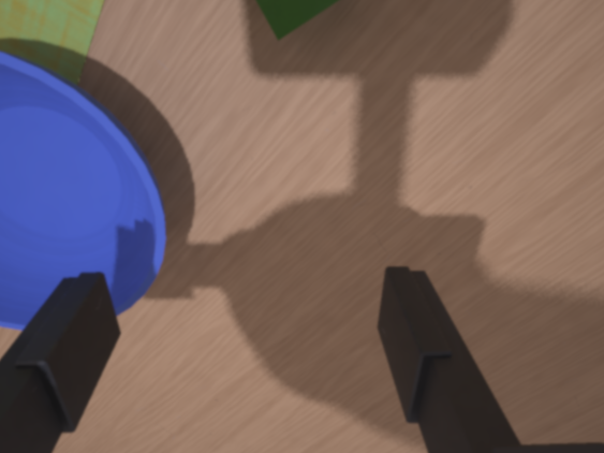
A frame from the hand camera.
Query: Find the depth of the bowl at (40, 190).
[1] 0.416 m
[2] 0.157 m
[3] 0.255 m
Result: 2
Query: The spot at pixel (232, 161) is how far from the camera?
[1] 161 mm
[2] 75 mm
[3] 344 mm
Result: 1
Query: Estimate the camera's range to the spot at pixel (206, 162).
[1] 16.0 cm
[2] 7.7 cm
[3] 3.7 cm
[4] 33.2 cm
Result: 1
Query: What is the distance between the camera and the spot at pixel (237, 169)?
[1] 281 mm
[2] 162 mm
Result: 2
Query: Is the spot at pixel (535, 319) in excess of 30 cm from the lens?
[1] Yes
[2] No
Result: 2
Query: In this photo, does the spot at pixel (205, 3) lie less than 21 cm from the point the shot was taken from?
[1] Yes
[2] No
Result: 1
